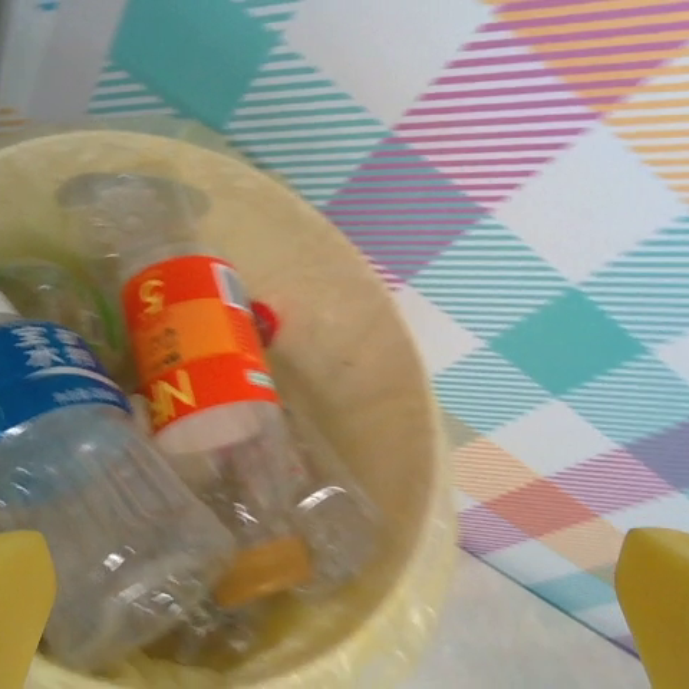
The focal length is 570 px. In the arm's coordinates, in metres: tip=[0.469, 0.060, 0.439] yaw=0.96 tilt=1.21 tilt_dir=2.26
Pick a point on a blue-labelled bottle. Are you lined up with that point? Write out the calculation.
Blue-labelled bottle: pixel (36, 416)
Going straight down, the gripper lands at: (101, 664)
Offset right in the picture ≈ -0.042 m
Offset up in the picture ≈ 0.071 m
Picture right, in the arm's axes = (cos(yaw), sin(yaw)) = (cos(0.96), sin(0.96)) = (0.574, 0.819)
Picture up, in the arm's axes = (-sin(yaw), cos(yaw)) = (-0.819, 0.574)
Move = offset right × picture right + offset up × picture up = -0.042 × (0.574, 0.819) + 0.071 × (-0.819, 0.574) = (-0.082, 0.006) m
Target = tip + move = (0.469, 0.060) + (-0.082, 0.006) = (0.387, 0.066) m
Length of the move = √((-0.082)² + 0.006²) = 0.082 m
Lined up (within 0.02 m)? 0.082 ≥ 0.02, so no
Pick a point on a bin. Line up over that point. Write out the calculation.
Bin: pixel (373, 359)
Going straight down, the gripper lands at: (101, 664)
Offset right in the picture ≈ 0.130 m
Offset up in the picture ≈ 0.181 m
Picture right, in the arm's axes = (cos(yaw), sin(yaw)) = (cos(0.96), sin(0.96)) = (0.574, 0.819)
Picture up, in the arm's axes = (-sin(yaw), cos(yaw)) = (-0.819, 0.574)
Move = offset right × picture right + offset up × picture up = 0.130 × (0.574, 0.819) + 0.181 × (-0.819, 0.574) = (-0.074, 0.210) m
Target = tip + move = (0.469, 0.060) + (-0.074, 0.210) = (0.395, 0.270) m
Length of the move = √((-0.074)² + 0.210²) = 0.223 m
Already lined up (within 0.02 m)? 0.223 ≥ 0.02, so no
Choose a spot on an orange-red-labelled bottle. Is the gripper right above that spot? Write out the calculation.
Orange-red-labelled bottle: pixel (197, 352)
Going straight down, the gripper lands at: (101, 664)
Offset right in the picture ≈ 0.008 m
Offset up in the picture ≈ 0.117 m
Picture right, in the arm's axes = (cos(yaw), sin(yaw)) = (cos(0.96), sin(0.96)) = (0.574, 0.819)
Picture up, in the arm's axes = (-sin(yaw), cos(yaw)) = (-0.819, 0.574)
Move = offset right × picture right + offset up × picture up = 0.008 × (0.574, 0.819) + 0.117 × (-0.819, 0.574) = (-0.091, 0.074) m
Target = tip + move = (0.469, 0.060) + (-0.091, 0.074) = (0.378, 0.134) m
Length of the move = √((-0.091)² + 0.074²) = 0.117 m
Lined up (within 0.02 m)? 0.117 ≥ 0.02, so no
